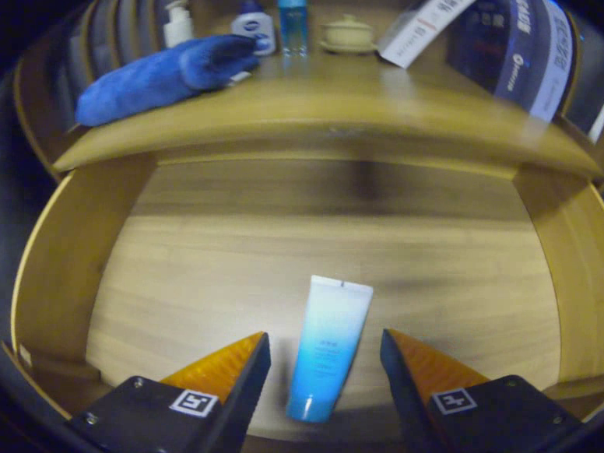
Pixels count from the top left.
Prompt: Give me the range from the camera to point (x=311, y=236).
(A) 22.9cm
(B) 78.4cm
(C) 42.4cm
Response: A

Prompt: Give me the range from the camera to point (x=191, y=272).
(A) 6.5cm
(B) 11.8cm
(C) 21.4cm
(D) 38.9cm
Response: C

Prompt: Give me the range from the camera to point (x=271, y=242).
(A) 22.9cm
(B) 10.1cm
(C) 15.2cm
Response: A

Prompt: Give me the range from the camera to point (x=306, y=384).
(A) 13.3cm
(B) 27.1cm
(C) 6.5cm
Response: A

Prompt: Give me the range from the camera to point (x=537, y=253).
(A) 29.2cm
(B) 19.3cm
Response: B

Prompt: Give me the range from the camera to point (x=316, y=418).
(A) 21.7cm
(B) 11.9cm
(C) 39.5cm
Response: B

